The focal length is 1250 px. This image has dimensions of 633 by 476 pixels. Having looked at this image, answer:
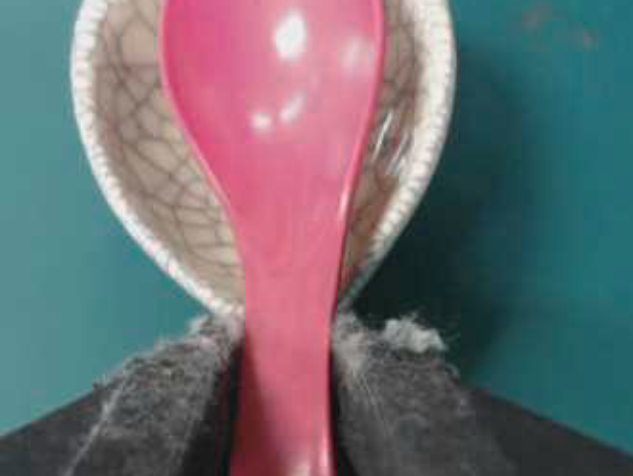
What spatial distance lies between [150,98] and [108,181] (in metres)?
0.019

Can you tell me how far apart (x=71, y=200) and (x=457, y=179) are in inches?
2.58

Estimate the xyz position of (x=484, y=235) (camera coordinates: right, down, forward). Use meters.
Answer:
(0.027, 0.000, 0.202)

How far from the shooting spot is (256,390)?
157 mm

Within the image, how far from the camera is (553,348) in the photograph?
0.616 ft

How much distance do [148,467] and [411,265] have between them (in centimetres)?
10.5

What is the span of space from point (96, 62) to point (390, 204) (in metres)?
0.048

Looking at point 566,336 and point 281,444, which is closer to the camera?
point 281,444

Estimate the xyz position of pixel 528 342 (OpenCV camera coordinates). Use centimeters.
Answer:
(3.2, 1.6, 18.9)

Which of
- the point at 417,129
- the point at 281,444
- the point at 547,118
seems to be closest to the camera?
the point at 281,444

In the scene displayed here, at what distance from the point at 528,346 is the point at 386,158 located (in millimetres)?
35

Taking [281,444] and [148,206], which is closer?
[281,444]

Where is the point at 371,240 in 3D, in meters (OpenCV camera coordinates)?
(0.008, 0.000, 0.181)

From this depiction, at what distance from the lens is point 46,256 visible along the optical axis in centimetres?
20.6

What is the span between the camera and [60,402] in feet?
0.619

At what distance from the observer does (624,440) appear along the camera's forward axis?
17.8 cm

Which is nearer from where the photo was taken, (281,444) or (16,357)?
(281,444)

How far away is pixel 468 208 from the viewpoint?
205mm

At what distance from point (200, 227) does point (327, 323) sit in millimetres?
33

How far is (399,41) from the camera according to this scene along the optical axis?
19.2 cm

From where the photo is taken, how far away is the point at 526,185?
0.207 meters

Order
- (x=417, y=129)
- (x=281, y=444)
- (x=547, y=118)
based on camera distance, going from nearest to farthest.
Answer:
(x=281, y=444), (x=417, y=129), (x=547, y=118)

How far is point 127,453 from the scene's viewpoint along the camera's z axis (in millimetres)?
103
